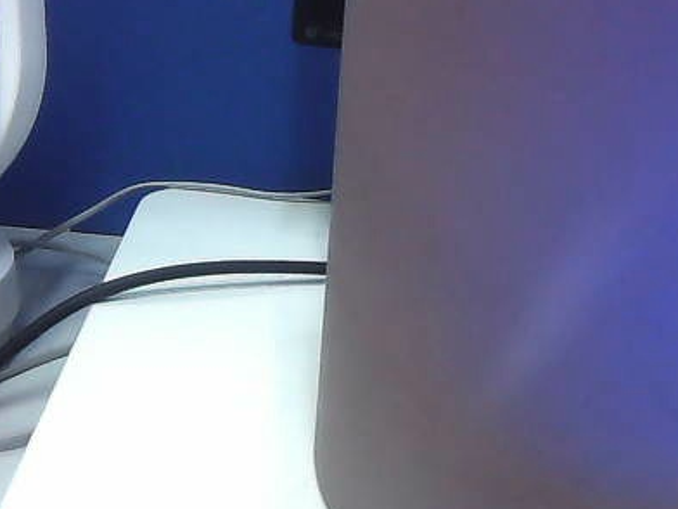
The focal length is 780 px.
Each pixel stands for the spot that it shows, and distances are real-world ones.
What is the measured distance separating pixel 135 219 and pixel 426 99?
379mm

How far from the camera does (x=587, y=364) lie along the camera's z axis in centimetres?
19.9

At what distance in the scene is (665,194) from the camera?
0.177 metres

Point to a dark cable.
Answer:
[109, 293]

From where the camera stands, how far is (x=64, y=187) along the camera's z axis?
24.95 inches

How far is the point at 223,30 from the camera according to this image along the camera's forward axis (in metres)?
0.592

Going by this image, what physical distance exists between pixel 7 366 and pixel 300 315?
16.7cm

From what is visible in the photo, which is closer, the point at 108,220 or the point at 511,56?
the point at 511,56

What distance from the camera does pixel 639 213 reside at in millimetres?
180

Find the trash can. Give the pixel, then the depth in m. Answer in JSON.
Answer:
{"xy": [592, 250], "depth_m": 0.187}

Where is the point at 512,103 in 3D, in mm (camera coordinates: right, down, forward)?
(40, -35, 182)

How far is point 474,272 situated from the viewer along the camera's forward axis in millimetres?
202

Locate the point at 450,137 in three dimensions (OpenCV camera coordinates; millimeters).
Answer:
(27, -29, 194)

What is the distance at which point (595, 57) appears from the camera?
170mm

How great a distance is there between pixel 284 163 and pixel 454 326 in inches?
17.37

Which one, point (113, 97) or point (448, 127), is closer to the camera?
point (448, 127)

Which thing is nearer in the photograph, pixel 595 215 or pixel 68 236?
pixel 595 215

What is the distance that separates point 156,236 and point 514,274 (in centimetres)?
35.6

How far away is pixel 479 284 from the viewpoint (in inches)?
7.96
